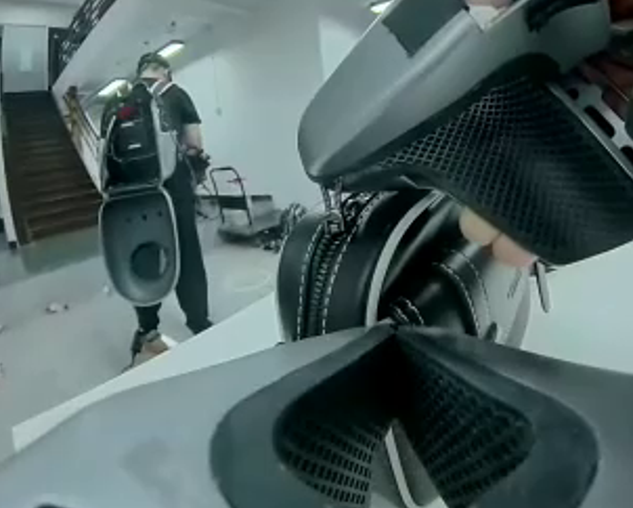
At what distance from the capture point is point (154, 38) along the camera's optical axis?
11.390 ft

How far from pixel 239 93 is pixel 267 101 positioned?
18.26 inches

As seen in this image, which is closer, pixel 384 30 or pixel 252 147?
pixel 384 30

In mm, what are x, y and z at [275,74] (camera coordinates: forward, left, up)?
(3150, 521, 1927)

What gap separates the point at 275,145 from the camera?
3.498 metres

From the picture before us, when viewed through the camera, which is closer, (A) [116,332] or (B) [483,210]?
(B) [483,210]

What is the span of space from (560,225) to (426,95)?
0.223 feet

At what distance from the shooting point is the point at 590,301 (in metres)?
0.274

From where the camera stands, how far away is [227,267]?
2717 mm

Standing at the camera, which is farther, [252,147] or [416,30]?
[252,147]

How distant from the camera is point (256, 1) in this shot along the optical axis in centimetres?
292.5

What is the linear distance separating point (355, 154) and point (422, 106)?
2.9 centimetres

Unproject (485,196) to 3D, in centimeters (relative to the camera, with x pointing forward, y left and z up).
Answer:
(10.1, -6.0, 1.9)

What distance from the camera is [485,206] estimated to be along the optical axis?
102mm

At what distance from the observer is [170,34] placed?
347.4cm

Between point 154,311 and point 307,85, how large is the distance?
2536mm

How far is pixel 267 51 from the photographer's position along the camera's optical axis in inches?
121.94
